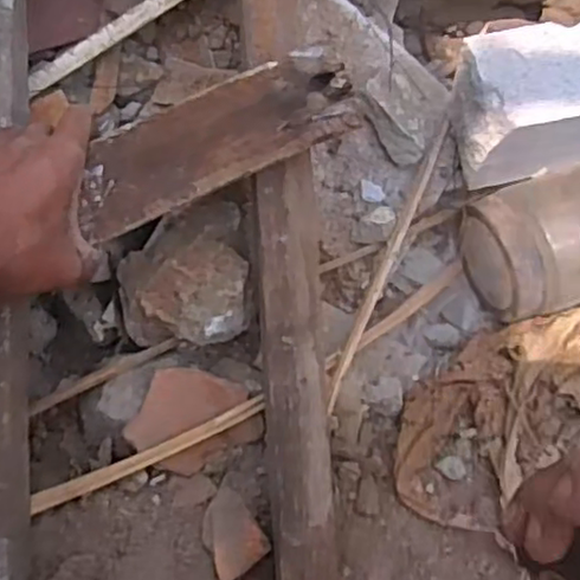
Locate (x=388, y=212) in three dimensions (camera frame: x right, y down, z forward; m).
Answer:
(0.077, -0.062, 0.594)

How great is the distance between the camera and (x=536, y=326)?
616mm

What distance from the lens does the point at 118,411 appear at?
561 mm

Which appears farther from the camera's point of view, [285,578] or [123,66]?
[123,66]

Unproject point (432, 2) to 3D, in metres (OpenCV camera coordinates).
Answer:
(0.120, -0.241, 0.616)

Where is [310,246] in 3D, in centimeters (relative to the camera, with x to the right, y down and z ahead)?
(1.3, -2.9, 49.6)

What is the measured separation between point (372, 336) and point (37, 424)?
0.905 ft

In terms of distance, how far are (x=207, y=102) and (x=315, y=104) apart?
0.214ft

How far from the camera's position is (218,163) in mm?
445

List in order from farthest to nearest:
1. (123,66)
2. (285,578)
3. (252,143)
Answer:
(123,66) > (285,578) > (252,143)

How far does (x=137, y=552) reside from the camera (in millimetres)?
558

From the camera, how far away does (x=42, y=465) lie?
0.601 m

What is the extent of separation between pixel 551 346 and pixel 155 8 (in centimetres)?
39.7

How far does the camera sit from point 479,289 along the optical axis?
2.016 feet

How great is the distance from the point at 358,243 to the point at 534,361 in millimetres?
165

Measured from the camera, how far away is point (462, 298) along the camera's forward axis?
24.79 inches

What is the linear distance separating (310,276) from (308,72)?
132 millimetres

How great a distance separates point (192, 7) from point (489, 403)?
0.388 m

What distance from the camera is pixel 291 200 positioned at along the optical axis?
494 millimetres

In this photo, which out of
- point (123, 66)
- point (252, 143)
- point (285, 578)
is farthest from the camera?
point (123, 66)

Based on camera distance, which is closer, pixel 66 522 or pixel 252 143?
pixel 252 143

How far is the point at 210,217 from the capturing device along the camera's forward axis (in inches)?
21.21
